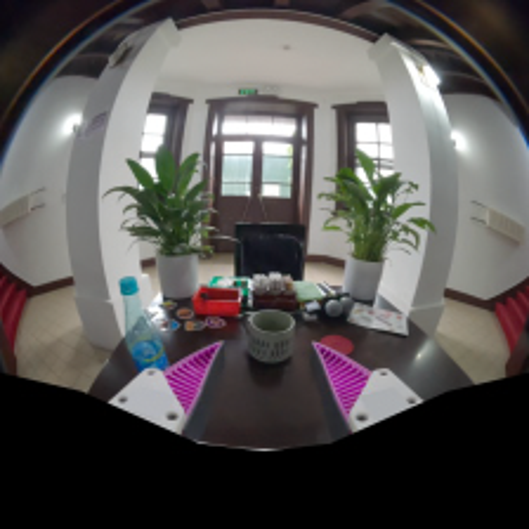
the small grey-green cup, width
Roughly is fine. Around 9 cm
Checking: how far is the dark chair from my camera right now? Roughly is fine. Around 113 cm
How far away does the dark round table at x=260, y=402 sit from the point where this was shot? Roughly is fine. Around 32 cm
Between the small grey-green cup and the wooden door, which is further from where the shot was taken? The wooden door
